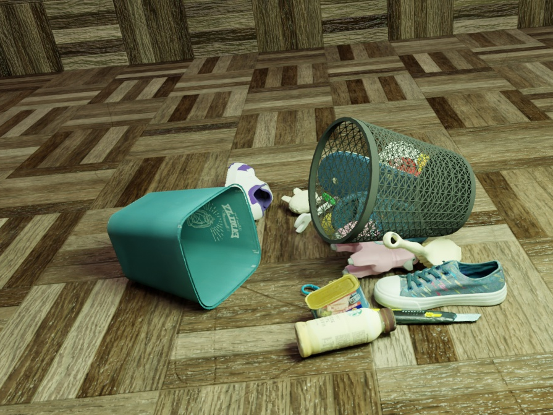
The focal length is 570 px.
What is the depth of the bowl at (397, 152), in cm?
149.7
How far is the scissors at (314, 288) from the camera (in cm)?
105.5
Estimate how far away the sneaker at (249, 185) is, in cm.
138.4
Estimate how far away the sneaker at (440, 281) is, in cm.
100.5
